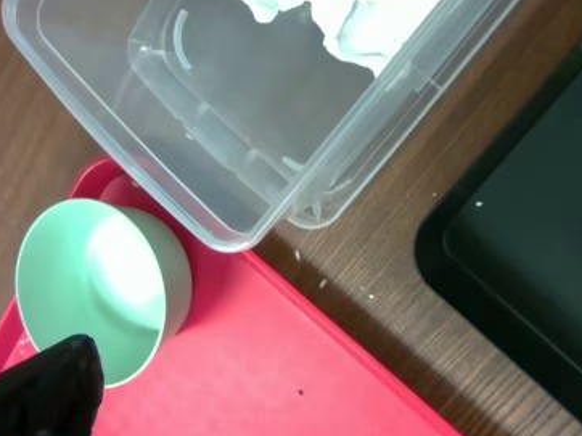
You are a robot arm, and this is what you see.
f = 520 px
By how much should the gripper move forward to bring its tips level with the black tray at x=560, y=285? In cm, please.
15.8cm ahead.
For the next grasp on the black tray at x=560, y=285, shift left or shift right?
Confirmed: right.
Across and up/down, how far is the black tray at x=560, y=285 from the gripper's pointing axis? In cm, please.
It's 11.2cm right and 10.2cm down.
